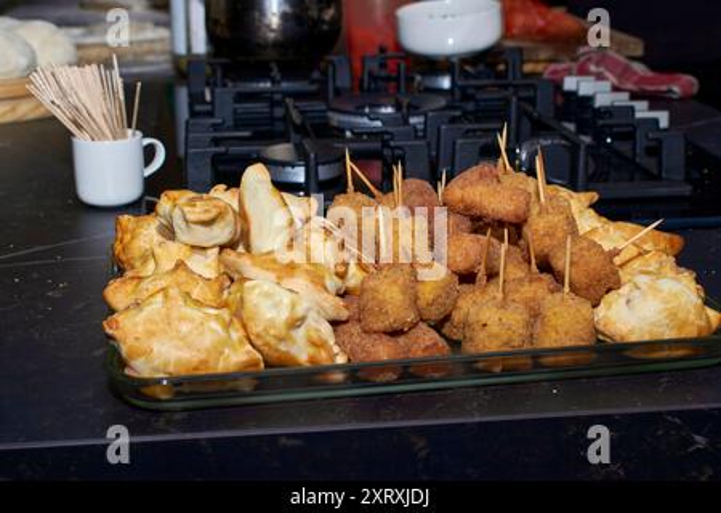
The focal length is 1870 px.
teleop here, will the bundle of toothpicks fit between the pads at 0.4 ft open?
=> Yes.
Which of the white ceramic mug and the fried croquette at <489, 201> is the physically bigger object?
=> The white ceramic mug.
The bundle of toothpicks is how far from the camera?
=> 5 ft.
